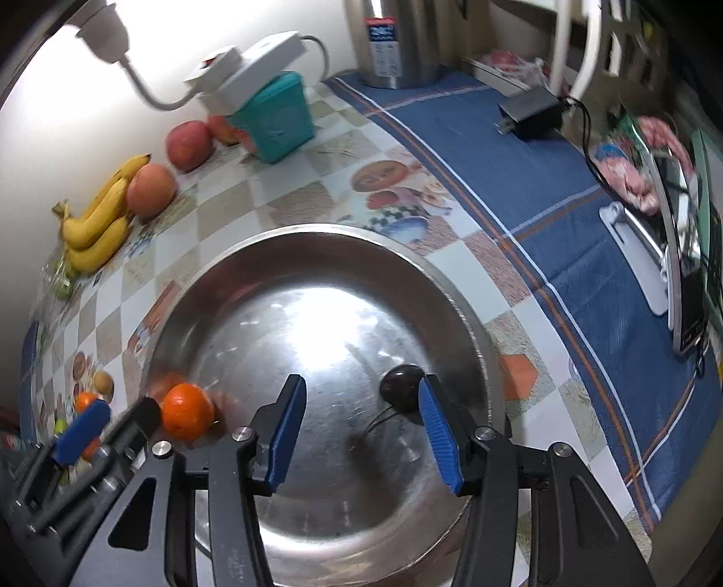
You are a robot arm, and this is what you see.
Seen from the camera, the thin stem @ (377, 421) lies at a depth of 15.3 centimeters.
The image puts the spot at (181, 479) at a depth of 5.6 centimeters.
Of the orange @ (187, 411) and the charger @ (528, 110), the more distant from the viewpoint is the charger.
